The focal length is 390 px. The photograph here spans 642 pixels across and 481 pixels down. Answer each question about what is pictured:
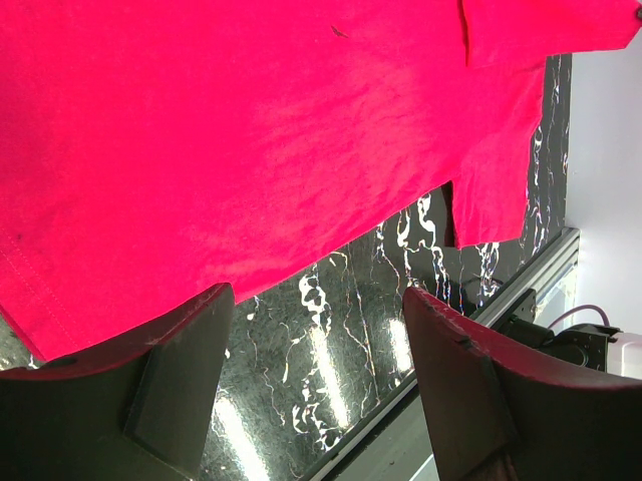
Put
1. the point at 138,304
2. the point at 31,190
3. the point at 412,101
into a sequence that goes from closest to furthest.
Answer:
the point at 31,190 → the point at 138,304 → the point at 412,101

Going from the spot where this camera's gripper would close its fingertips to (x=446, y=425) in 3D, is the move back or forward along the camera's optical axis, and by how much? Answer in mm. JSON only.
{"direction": "back", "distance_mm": 50}

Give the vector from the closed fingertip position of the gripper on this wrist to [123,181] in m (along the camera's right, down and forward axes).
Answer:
(-0.117, -0.057, 0.083)

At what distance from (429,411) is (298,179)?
22.8cm

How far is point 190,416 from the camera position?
0.105m

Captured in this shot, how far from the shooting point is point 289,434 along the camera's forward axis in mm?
369

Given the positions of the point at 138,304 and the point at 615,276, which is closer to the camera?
the point at 138,304

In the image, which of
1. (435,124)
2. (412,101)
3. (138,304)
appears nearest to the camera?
(138,304)

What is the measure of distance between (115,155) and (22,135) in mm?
44

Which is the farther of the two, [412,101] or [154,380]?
[412,101]

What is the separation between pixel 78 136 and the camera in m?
0.213

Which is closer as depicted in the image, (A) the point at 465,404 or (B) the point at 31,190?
(A) the point at 465,404

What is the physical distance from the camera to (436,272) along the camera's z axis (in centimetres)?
47.6

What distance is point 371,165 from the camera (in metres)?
0.363

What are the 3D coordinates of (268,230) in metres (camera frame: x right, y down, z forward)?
(-0.042, -0.010, 0.305)

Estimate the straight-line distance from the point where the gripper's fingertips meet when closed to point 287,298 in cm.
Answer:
18.9

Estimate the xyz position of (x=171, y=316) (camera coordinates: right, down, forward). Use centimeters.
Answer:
(-4.1, 2.0, 10.5)

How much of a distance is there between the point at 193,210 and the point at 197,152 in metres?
0.039

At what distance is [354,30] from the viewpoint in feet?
1.042

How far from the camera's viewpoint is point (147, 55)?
0.743ft

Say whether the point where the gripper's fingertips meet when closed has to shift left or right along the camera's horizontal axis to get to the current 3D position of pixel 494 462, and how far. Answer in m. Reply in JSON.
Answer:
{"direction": "right", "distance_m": 0.034}

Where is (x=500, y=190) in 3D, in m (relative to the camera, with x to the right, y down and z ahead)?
(0.241, -0.072, 0.528)

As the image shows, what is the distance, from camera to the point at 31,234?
8.20 inches

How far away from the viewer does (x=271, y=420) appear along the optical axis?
351mm

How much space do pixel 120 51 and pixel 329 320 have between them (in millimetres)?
266

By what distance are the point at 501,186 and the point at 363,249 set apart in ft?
0.860

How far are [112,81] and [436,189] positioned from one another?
13.18 inches
